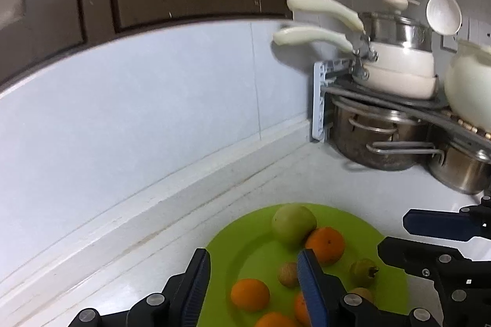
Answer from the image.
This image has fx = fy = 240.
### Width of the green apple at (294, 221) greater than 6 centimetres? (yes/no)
No.

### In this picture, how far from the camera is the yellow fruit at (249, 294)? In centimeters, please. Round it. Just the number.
20

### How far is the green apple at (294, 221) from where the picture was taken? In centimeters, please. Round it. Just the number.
25

